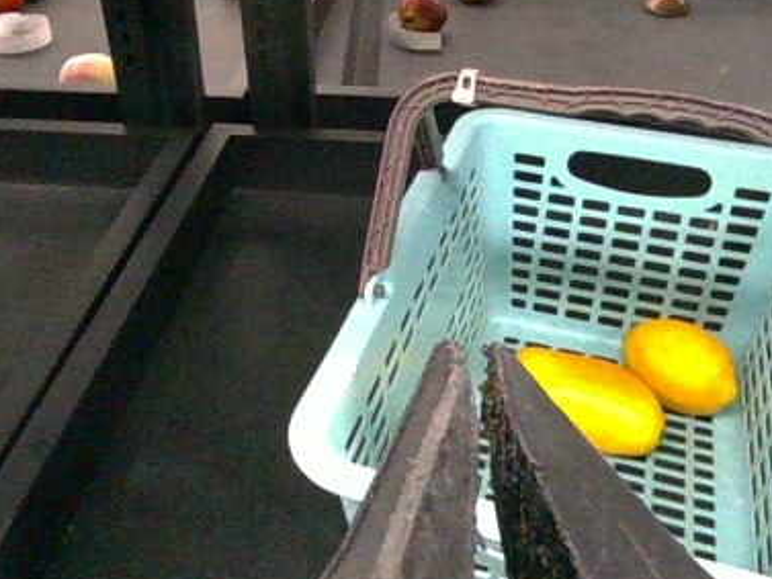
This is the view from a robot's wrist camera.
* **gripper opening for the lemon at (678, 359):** 7.9 cm
